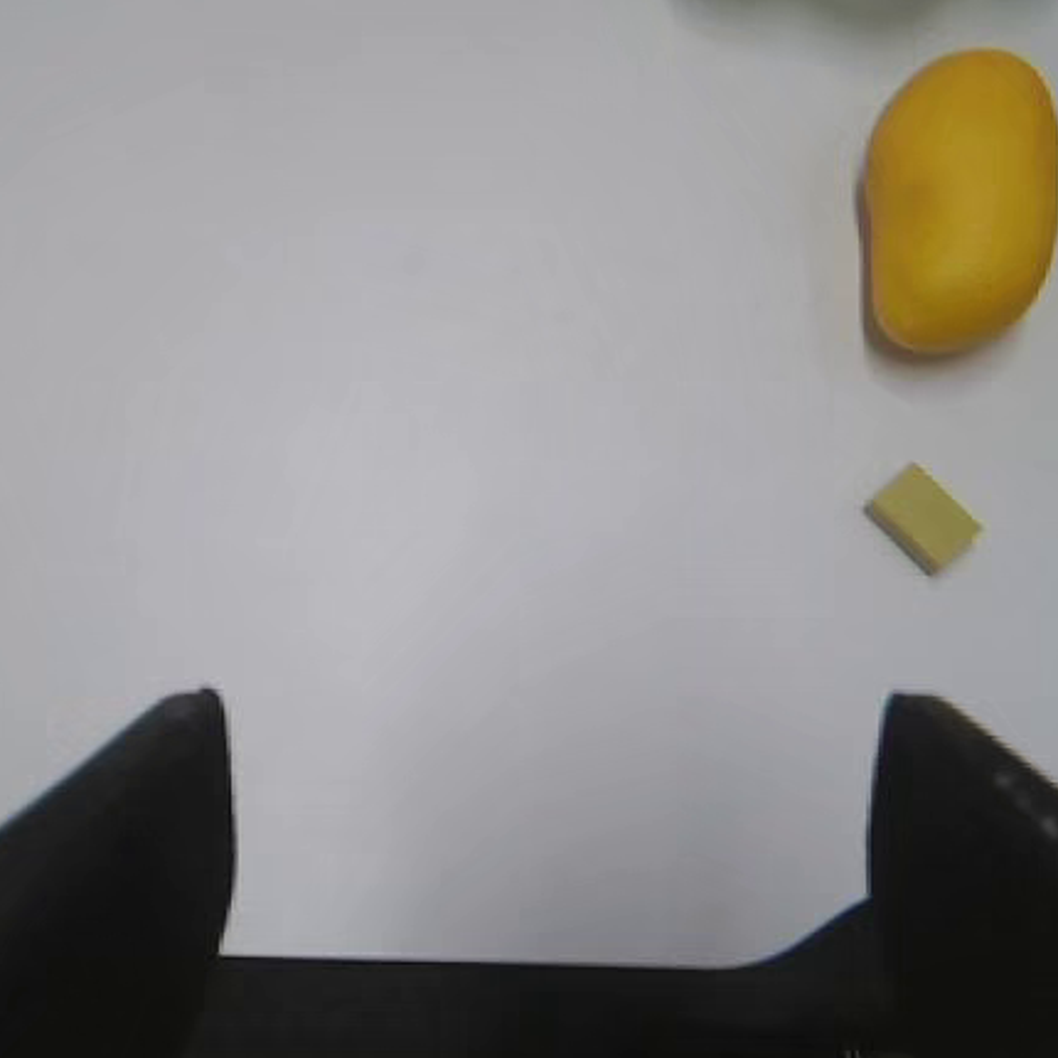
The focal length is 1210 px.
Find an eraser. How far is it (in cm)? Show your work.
Pixel: (921, 517)
Edge pixels: (889, 484), (960, 555)
Apparent size = √((960 − 889)² + (555 − 484)²) = 100 px
Real size ≈ 3.2 cm
Distance = focal length × real size ÷ apparent size = 1210 × 3.2 ÷ 100 = 38.7 cm
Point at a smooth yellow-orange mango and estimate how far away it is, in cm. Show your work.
Pixel: (965, 143)
Edge pixels: (962, 52), (962, 348)
Apparent size = 348 − 52 = 296 px
Real size ≈ 10.5 cm
Distance = focal length × real size ÷ apparent size = 1210 × 10.5 ÷ 296 = 42.9 cm
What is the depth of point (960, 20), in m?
0.489
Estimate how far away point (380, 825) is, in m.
0.369
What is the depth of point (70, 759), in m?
0.373
